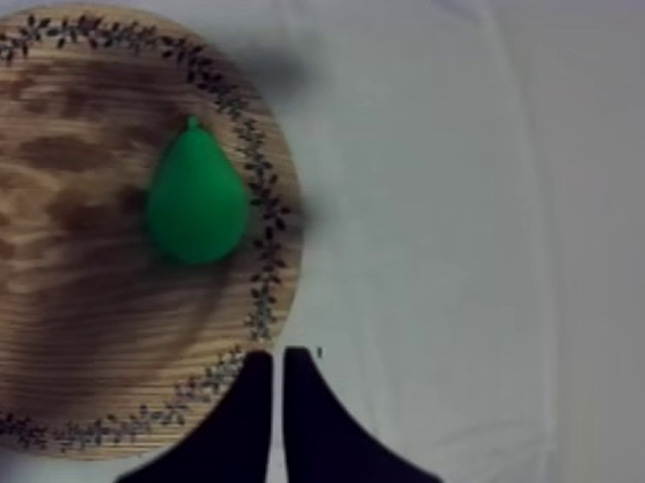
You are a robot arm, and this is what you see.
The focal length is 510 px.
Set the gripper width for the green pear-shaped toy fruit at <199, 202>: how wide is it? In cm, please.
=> I'd say 5.9 centimeters.
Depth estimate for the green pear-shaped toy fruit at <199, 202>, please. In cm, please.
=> Close to 28.0 centimeters.
